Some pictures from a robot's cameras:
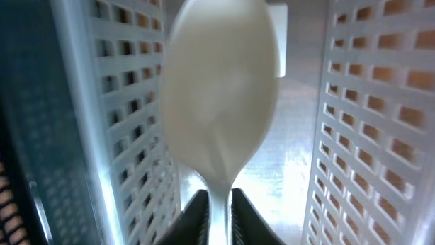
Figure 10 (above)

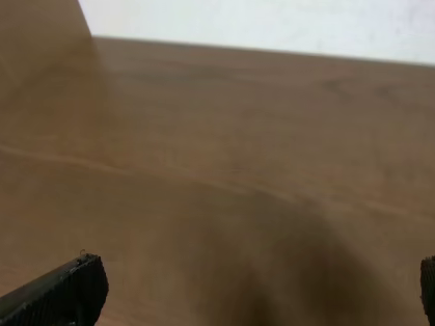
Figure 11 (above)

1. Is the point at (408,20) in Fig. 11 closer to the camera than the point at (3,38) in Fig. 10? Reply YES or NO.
NO
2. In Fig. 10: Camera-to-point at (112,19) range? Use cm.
about 9.4 centimeters
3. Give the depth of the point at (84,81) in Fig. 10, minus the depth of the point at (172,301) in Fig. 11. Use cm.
-24.0 centimeters
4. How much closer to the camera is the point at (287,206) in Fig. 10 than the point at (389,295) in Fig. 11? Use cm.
10.5 centimeters
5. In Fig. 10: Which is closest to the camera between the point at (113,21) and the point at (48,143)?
the point at (113,21)
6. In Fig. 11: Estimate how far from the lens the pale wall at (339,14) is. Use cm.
about 54.4 centimeters
